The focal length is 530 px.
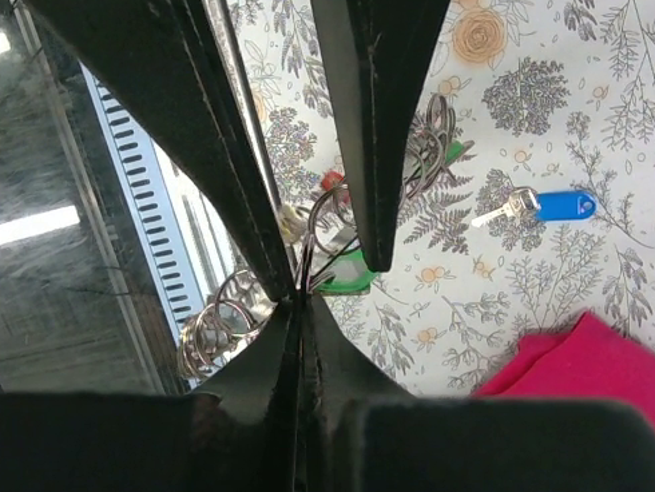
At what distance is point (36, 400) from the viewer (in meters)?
0.034

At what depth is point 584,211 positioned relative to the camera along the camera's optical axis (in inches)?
16.54

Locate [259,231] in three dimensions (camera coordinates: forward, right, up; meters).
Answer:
(0.111, -0.014, 0.003)

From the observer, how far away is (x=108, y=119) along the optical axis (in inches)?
17.15

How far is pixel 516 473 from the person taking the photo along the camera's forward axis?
1.25 inches

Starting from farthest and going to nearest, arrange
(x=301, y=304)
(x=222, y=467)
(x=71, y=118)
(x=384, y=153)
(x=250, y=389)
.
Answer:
(x=71, y=118)
(x=301, y=304)
(x=384, y=153)
(x=250, y=389)
(x=222, y=467)

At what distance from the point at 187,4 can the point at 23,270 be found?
49.9cm

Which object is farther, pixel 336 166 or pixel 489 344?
pixel 489 344

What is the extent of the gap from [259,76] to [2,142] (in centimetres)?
24.3

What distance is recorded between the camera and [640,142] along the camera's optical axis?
0.408 m

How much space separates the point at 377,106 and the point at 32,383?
558 millimetres

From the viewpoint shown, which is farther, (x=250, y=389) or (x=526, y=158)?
(x=526, y=158)

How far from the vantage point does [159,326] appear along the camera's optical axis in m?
0.493

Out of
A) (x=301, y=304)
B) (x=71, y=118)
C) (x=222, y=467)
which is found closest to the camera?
(x=222, y=467)

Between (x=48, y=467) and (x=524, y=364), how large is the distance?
1.530 ft

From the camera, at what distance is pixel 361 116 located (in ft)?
0.318

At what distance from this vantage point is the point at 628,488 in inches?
1.24

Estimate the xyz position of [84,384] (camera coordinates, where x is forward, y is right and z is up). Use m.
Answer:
(0.521, -0.246, -0.140)

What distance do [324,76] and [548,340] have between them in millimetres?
286

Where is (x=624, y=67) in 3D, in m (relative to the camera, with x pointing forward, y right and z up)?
(0.392, 0.222, 0.133)

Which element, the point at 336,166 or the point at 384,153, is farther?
the point at 336,166

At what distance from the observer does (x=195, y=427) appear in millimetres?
33

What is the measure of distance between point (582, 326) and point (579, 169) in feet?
0.425
